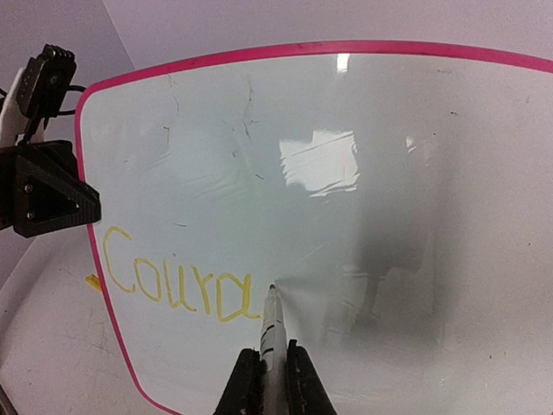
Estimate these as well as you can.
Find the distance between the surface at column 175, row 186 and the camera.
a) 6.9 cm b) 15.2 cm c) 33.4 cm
b

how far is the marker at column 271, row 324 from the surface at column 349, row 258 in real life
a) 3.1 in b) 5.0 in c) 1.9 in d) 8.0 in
c

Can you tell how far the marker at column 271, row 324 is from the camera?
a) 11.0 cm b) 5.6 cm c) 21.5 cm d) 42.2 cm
a

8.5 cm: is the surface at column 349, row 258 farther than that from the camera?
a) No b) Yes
b

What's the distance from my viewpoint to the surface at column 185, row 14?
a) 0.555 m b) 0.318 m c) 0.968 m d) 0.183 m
a

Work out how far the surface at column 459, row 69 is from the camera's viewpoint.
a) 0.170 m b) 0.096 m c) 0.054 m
b

